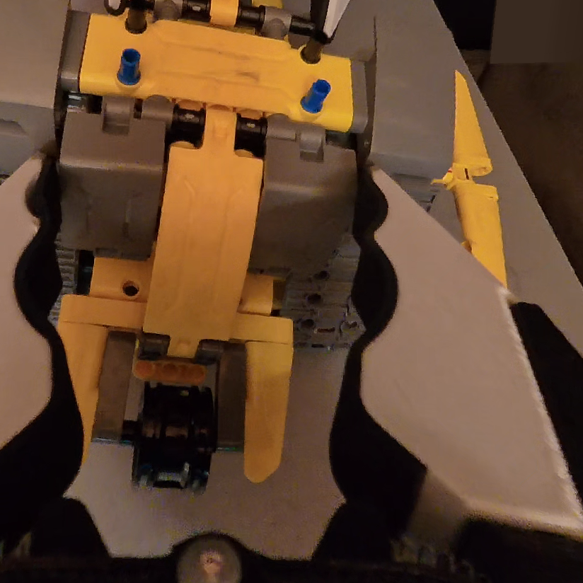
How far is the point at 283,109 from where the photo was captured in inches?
5.71

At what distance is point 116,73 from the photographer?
0.133 meters

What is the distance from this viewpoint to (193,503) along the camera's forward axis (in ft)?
0.745

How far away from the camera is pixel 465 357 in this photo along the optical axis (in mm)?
85

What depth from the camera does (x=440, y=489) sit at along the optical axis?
7.0 centimetres

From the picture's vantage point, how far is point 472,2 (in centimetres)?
46.9

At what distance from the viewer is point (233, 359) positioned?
0.562 feet

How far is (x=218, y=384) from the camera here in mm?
169

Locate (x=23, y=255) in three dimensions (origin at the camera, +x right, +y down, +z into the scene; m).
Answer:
(-0.046, -0.007, 0.092)

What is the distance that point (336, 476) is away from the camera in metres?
0.086
